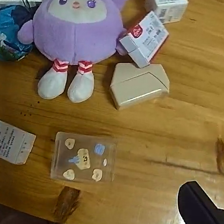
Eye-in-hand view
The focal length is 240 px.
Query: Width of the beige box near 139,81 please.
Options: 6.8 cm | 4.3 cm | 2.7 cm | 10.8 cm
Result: 4.3 cm
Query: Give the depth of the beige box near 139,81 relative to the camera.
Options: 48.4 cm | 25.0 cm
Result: 25.0 cm
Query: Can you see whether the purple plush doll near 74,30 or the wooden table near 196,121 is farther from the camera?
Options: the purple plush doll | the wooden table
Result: the wooden table
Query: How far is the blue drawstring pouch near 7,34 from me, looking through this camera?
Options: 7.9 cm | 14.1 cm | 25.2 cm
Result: 25.2 cm
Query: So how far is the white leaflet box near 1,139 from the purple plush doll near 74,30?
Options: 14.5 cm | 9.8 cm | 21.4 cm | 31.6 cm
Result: 14.5 cm
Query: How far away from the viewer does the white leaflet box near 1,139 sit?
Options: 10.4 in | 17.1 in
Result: 10.4 in
